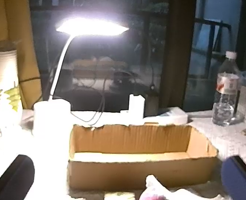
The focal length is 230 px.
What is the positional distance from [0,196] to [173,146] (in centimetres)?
44.7

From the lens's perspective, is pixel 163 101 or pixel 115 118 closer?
pixel 115 118

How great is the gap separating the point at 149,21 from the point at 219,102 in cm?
34.8

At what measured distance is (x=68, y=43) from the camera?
1.509 feet

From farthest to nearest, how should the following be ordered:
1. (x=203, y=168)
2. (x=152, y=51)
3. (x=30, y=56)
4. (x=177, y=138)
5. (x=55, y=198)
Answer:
(x=152, y=51) → (x=30, y=56) → (x=177, y=138) → (x=203, y=168) → (x=55, y=198)

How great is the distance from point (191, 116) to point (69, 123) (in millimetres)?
383

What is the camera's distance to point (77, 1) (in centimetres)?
65.5

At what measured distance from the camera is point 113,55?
71.6 cm

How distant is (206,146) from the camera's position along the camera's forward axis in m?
0.417

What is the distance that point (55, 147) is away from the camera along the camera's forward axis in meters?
0.474

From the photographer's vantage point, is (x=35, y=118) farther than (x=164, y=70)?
No

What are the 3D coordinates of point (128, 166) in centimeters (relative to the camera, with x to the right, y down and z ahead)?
(0.8, 10.3, 33.9)

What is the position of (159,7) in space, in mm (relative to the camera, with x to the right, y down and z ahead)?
(122, -310, 712)

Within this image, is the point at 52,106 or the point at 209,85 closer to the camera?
the point at 52,106

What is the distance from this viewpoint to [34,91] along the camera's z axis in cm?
61.0

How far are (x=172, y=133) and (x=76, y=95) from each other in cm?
34.6

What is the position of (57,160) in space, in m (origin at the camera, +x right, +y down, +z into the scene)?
(-0.131, 0.122, 0.425)

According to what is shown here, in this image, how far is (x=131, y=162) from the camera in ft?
1.103

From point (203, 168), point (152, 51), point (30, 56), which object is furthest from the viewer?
point (152, 51)

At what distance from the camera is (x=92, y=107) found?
2.281 ft

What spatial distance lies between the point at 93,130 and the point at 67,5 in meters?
0.425

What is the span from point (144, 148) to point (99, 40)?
0.375 m

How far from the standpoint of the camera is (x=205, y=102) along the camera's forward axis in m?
0.819
